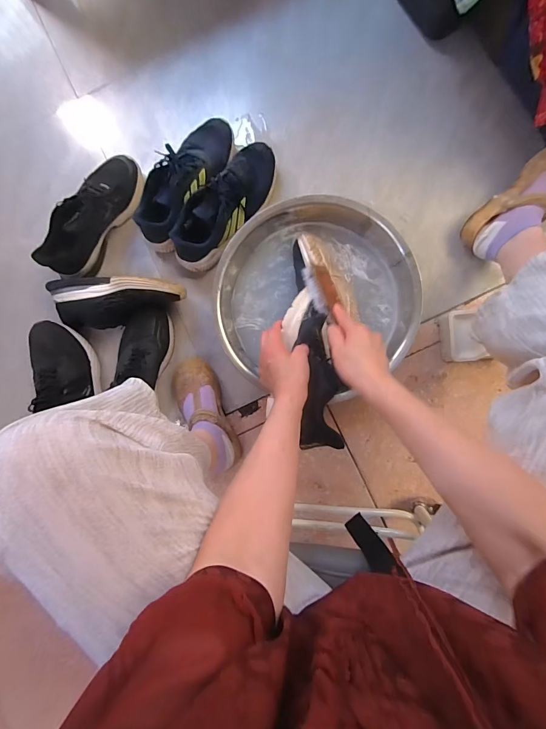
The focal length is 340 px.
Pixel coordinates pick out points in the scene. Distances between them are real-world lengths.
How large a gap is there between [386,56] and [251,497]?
36.11 inches

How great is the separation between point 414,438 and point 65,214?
760 mm

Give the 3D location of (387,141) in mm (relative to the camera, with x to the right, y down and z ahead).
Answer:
(249, -482, 746)

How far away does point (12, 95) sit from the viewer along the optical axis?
84.4cm

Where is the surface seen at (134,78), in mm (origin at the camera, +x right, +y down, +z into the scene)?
(-312, -645, 779)

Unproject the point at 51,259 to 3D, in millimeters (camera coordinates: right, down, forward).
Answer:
(-452, -214, 705)

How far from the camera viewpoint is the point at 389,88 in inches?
29.00

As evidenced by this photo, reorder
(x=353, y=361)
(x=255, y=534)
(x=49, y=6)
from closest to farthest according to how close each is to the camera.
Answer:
(x=255, y=534) → (x=353, y=361) → (x=49, y=6)

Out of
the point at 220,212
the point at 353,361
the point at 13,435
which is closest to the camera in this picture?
the point at 13,435

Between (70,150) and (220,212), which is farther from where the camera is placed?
(70,150)

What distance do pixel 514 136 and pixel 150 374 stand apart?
894 millimetres

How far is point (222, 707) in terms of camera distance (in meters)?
0.191

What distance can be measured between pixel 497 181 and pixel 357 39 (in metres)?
0.432

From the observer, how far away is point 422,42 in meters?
0.724

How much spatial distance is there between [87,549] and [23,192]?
87.9 cm

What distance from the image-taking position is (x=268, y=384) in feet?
1.697

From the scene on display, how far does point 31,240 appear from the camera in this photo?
2.675 feet

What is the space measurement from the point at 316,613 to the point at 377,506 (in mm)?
448

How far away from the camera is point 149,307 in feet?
2.316

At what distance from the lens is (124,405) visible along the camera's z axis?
0.476 meters

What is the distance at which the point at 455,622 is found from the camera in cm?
23.4

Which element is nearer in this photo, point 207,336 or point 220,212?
point 220,212

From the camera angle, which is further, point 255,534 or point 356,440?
point 356,440
